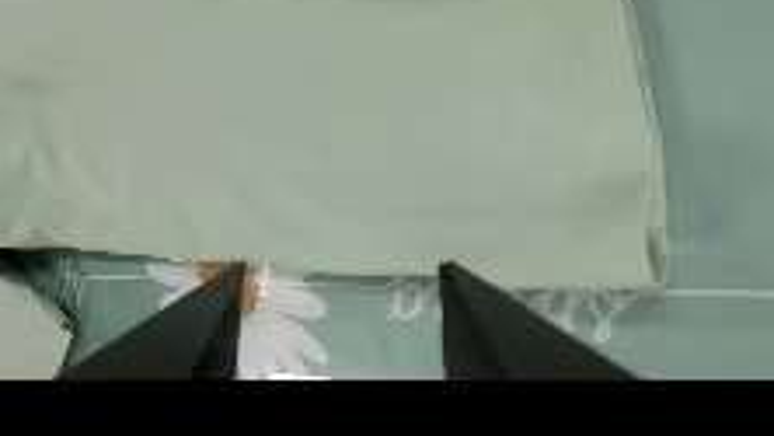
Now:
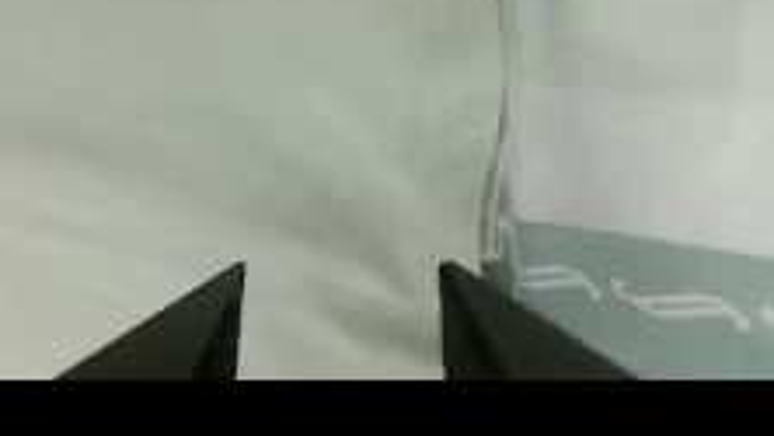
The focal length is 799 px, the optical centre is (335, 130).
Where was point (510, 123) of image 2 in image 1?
out of view
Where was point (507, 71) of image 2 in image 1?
out of view
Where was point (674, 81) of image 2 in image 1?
out of view
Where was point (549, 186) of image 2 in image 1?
out of view
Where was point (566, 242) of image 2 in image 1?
out of view
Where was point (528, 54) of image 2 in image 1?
out of view
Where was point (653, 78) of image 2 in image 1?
out of view
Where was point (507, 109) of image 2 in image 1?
out of view
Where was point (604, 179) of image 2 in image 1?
out of view
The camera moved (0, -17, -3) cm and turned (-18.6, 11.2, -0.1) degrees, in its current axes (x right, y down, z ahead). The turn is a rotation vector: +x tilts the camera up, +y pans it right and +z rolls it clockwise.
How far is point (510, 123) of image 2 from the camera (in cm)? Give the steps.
Same point in image 1: out of view, so can't triangulate
Estimated depth: about 20.7 cm
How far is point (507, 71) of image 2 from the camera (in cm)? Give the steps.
Same point in image 1: out of view, so can't triangulate
Estimated depth: about 19.9 cm
